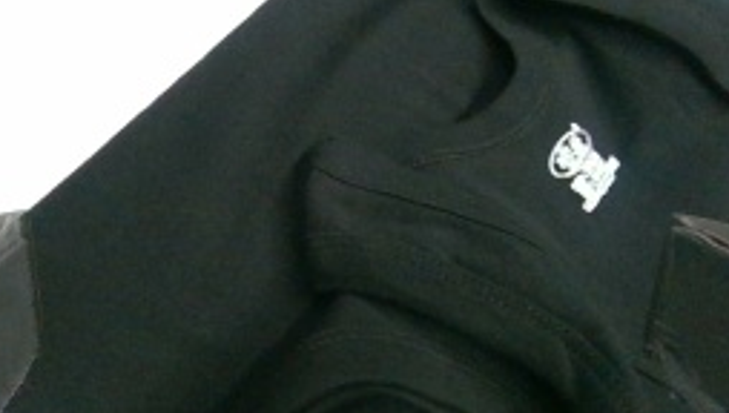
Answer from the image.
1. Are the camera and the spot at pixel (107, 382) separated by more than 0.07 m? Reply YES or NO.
YES
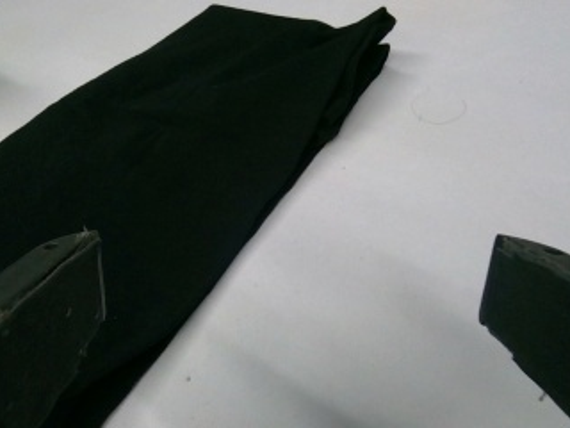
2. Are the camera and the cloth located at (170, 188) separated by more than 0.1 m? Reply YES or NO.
YES
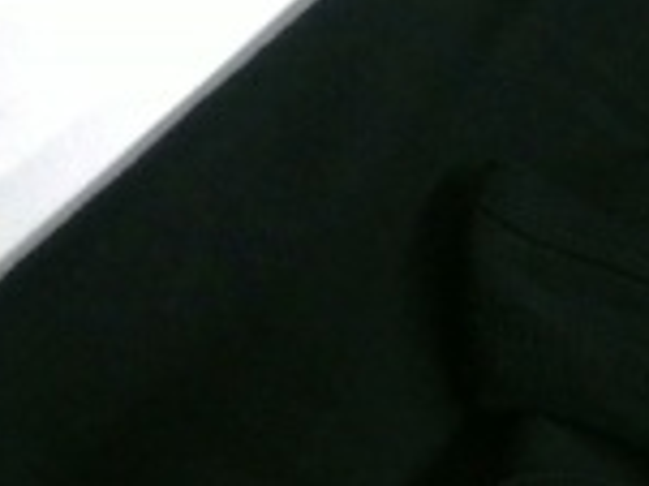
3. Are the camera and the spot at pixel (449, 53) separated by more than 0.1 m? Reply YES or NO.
YES
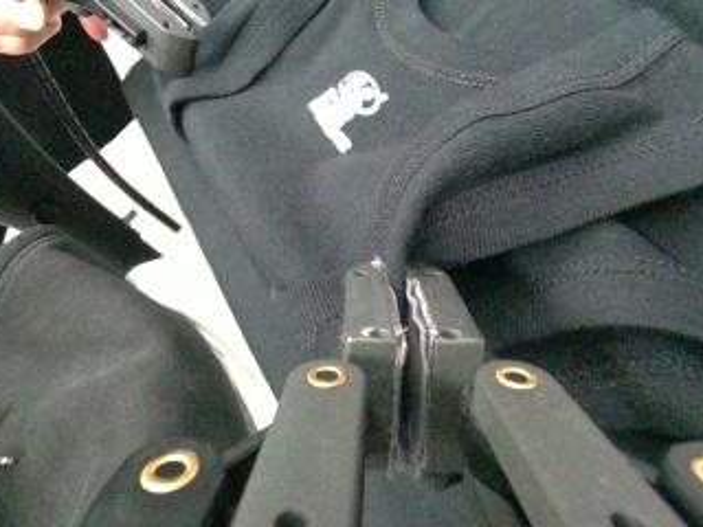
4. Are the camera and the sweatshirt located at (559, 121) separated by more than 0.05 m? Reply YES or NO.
YES
